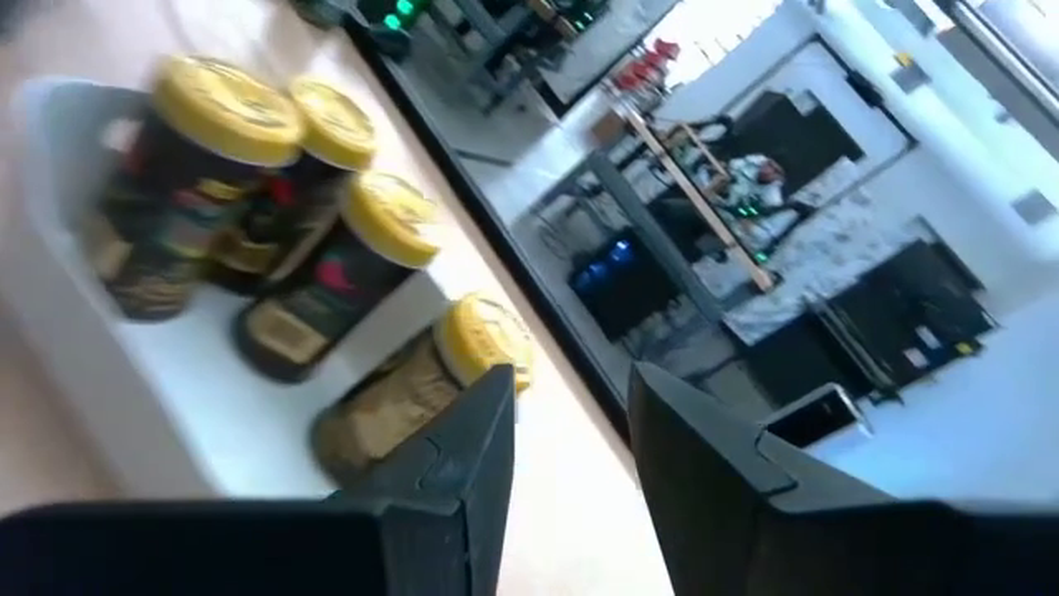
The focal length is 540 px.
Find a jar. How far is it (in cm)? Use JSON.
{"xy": [376, 247], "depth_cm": 22.0}
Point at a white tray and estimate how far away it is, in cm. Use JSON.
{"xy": [192, 449], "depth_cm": 16.8}
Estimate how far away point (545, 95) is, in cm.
372.5
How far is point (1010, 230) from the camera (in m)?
3.315
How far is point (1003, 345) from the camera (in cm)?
333.6
